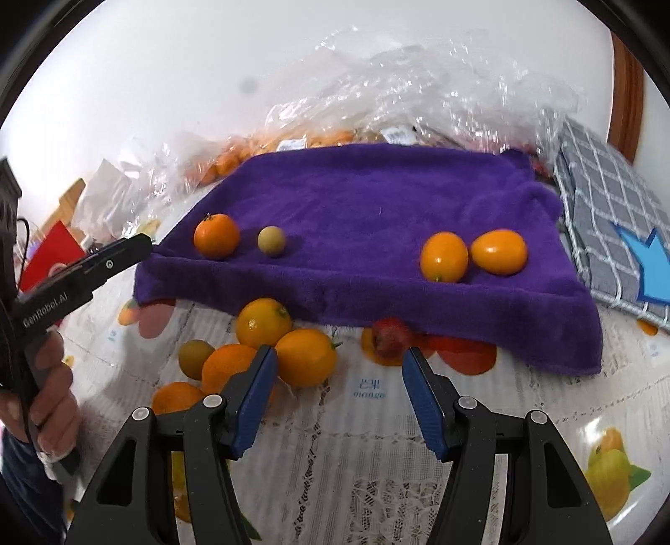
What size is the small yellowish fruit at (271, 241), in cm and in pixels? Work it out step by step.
Real span ~ 2.4 cm
Opposite edges: (271, 226), (271, 256)
Span in the image = 256 - 226 = 30 px
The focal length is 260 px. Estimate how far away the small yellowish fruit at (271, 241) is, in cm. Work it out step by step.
Depth = focal length * real span / span in the image = 260 * 2.4 / 30 = 20.8 cm
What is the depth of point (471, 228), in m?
0.194
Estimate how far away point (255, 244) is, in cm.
22.5
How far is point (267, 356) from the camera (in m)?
0.103
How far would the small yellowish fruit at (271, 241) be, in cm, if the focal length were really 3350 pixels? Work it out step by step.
Depth = focal length * real span / span in the image = 3350 * 2.4 / 30 = 268.0 cm
